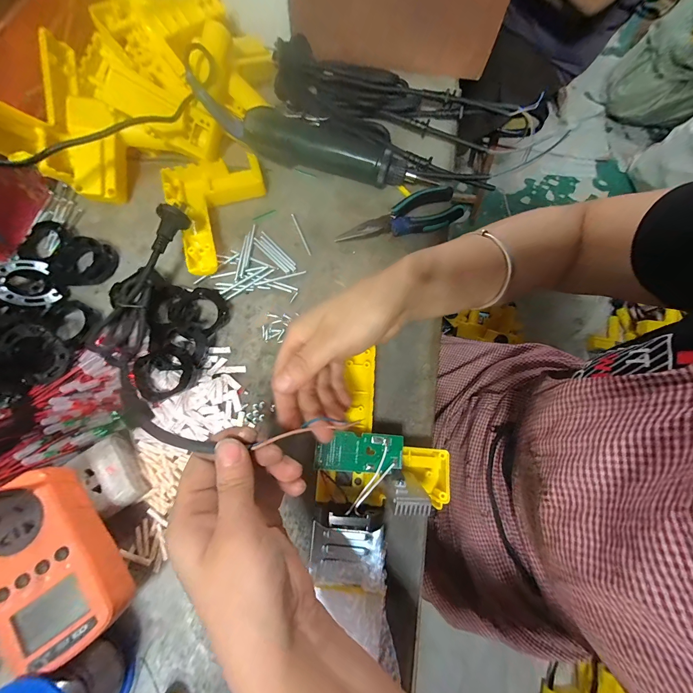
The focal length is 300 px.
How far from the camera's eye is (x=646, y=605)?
15.8 cm

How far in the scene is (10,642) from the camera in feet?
0.667

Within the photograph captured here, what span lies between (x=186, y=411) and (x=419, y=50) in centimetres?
58.5

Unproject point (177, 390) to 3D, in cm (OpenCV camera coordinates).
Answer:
(-16.9, 4.4, 30.1)

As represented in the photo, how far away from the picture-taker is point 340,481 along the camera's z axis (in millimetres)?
287

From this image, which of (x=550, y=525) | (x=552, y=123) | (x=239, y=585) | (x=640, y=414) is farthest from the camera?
(x=552, y=123)

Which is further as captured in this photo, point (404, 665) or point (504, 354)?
point (504, 354)

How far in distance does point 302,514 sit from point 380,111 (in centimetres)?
50.7

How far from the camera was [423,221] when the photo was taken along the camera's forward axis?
361 mm

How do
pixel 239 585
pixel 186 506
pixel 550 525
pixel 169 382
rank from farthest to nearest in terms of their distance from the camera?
pixel 169 382 → pixel 550 525 → pixel 186 506 → pixel 239 585

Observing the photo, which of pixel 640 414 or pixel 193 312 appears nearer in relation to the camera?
pixel 640 414

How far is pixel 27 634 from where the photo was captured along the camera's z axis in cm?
20.6

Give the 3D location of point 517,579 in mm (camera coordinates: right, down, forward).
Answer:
(194, 264, 341)

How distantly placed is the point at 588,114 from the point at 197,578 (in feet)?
8.118

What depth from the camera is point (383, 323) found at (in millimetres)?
206

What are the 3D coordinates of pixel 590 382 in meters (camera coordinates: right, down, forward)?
(0.191, 0.028, 0.235)

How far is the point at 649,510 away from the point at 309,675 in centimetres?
19.9

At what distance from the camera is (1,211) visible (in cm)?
33.7

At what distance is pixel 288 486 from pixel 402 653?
189 millimetres

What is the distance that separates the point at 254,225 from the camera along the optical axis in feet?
1.224

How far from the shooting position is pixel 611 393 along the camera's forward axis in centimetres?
22.0

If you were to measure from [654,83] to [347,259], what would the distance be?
211.5 cm

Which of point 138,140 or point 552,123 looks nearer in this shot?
point 138,140
